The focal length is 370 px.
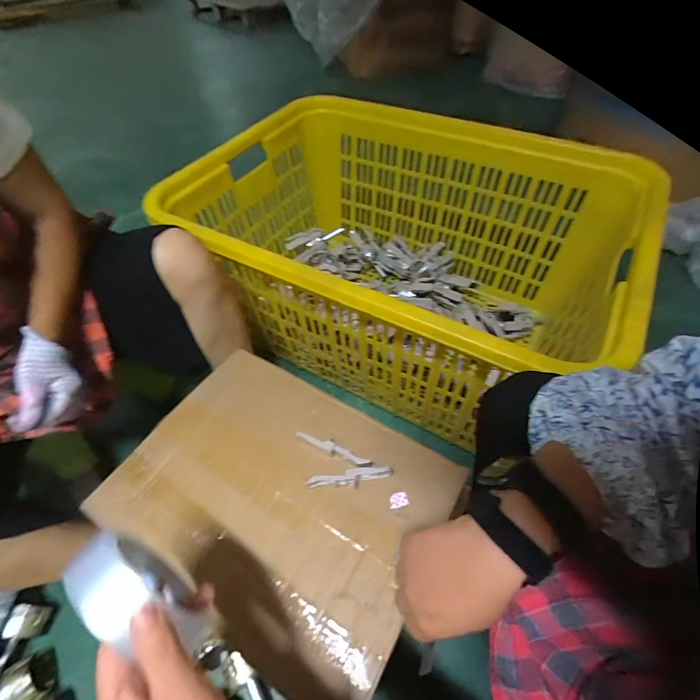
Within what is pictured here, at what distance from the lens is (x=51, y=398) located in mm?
488

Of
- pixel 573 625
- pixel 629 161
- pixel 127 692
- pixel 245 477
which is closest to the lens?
pixel 127 692

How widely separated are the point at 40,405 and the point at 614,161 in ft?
3.488

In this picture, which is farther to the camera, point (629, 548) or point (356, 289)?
point (356, 289)

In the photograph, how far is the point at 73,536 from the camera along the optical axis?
0.518 metres

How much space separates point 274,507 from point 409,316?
283 mm

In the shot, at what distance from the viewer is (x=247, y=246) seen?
57.5 cm

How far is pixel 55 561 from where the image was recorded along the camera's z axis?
0.503 metres

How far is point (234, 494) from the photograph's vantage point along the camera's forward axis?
43.3cm

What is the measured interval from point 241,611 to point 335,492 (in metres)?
0.144

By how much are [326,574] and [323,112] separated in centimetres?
102.1

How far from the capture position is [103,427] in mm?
789

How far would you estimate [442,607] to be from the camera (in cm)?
28.1

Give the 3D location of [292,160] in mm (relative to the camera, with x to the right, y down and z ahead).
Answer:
(-152, -501, 974)

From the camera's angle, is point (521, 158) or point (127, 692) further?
point (521, 158)

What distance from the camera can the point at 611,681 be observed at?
0.318 m

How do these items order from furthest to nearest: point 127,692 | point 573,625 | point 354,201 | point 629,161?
point 354,201 > point 629,161 > point 573,625 > point 127,692

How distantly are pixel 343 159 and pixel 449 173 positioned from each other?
296 millimetres

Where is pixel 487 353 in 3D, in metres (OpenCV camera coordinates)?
(0.168, 0.005, 0.449)

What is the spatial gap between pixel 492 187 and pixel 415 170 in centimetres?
21.1

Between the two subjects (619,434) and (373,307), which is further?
(373,307)

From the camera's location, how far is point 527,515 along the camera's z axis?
0.272 metres

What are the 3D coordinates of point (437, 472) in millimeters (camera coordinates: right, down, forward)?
(103, 144, 433)
